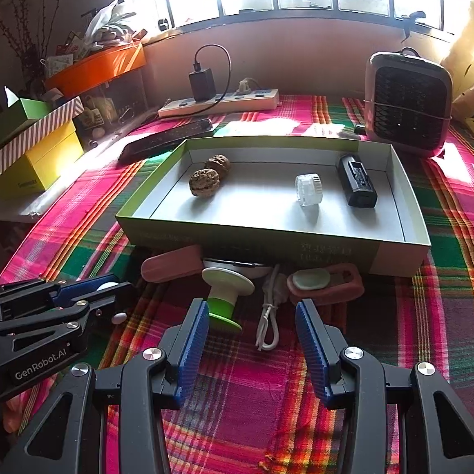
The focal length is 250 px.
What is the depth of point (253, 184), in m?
0.26
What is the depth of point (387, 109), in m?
0.25
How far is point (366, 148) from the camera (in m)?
0.23
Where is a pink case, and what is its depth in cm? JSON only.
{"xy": [182, 262], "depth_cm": 17.0}
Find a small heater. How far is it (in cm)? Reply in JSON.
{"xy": [407, 88], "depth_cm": 21.4}
